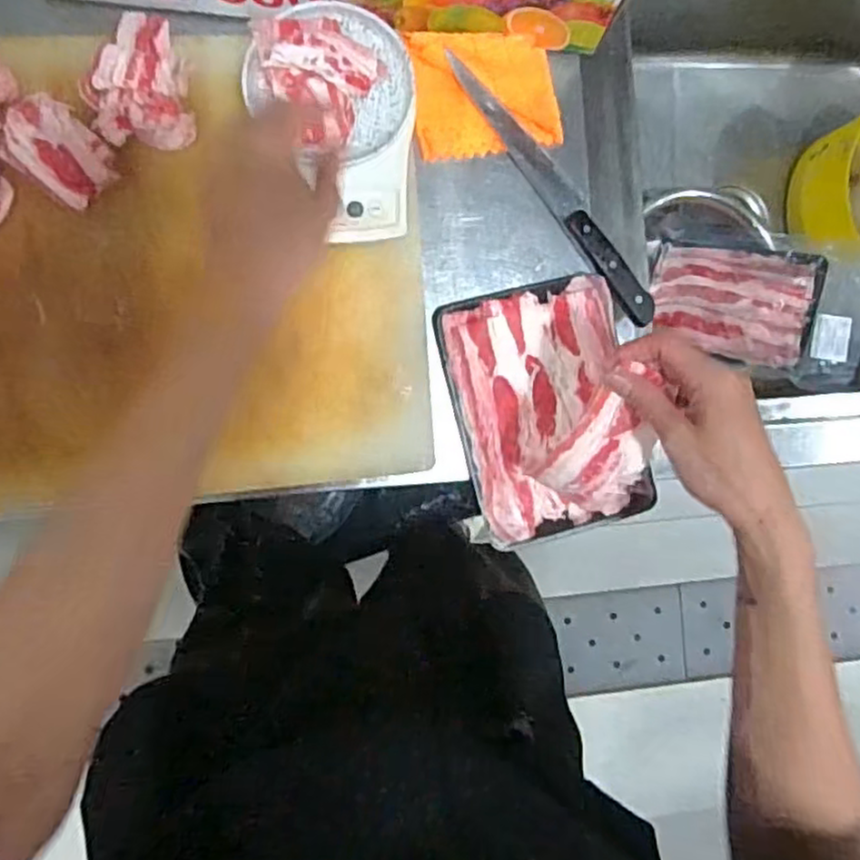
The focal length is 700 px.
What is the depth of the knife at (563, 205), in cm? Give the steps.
Edges: (450, 51), (648, 326)
Real size across the line of sight ≈ 31.9 cm
Apparent size = sqrt((648 - 450)^2 + (326 - 51)^2) = 339 px
Distance from the camera = focal length * real size / apparent size = 700 * 31.9 / 339 = 65.9 cm
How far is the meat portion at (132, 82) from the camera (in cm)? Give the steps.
Edges: (143, 12), (143, 144)
Real size across the line of sight ≈ 10.9 cm
Apparent size = 144 - 12 = 132 px
Distance from the camera = focal length * real size / apparent size = 700 * 10.9 / 132 = 57.8 cm
